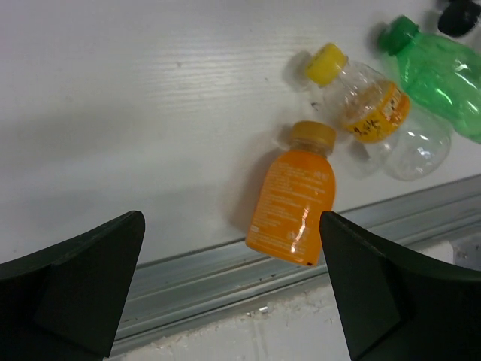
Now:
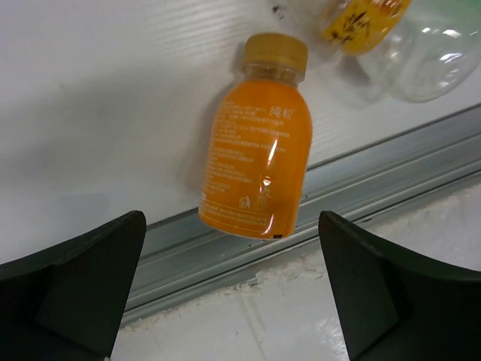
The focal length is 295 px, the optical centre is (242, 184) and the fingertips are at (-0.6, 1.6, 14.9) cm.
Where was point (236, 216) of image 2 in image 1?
[283, 245]
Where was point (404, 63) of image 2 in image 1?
[392, 151]
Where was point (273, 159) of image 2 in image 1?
[313, 206]
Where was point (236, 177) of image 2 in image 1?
[286, 217]
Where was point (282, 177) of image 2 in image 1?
[317, 220]
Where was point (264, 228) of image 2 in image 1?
[302, 256]
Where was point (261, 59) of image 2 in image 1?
[304, 138]
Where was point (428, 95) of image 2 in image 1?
[409, 177]
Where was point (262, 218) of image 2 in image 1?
[302, 248]
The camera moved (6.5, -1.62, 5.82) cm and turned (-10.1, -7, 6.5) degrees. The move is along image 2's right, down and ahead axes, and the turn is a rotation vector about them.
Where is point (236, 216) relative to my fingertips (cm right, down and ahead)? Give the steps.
Match in image 1: (283, 245)
Lens distortion: small
Corrected for the turn = (283, 245) rotated by (10.1, 7, -6.5) degrees = (323, 186)
Disparity in x = 323 - 236 = 87 px
Pixels from centre = 323 - 242 = 81 px
Depth = (focal length × move right - pixels from centre × move ahead) / disparity = (295 × 6.5 - 81 × 5.82) / 87 = (1917.5 - 471.42) / 87 = 1446.08 / 87 = 16.6 cm
Right of the camera = (x - centre x) × depth / focal length = (236 - 242) × 16.6 / 295 = -0.3 cm
Down from the camera = (y - centre y) × depth / focal length = (216 - 184) × 16.6 / 295 = 1.8 cm
From the fingertips = (right, down, depth) - fingertips = (-0.3, 1.8, 16.6) - (-0.6, 1.6, 14.9) = (0.3, 0.2, 1.7) cm
Between the fingers? maybe
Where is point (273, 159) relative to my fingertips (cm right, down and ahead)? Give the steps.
Match in image 1: (313, 206)
Lens distortion: small
Corrected for the turn = (313, 206) rotated by (10.1, 7, -6.5) degrees = (352, 143)
Disparity in x = 352 - 273 = 79 px
Pixels from centre = 352 - 242 = 110 px
Depth = (focal length × move right - pixels from centre × move ahead) / disparity = (295 × 6.5 - 110 × 5.82) / 79 = (1917.5 - 640.2) / 79 = 1277.3 / 79 = 16.2 cm
Right of the camera = (x - centre x) × depth / focal length = (273 - 242) × 16.2 / 295 = 1.7 cm
Down from the camera = (y - centre y) × depth / focal length = (159 - 184) × 16.2 / 295 = -1.4 cm
From the fingertips = (right, down, depth) - fingertips = (1.7, -1.4, 16.2) - (-0.6, 1.6, 14.9) = (2.3, -3.0, 1.3) cm
Between the fingers? no
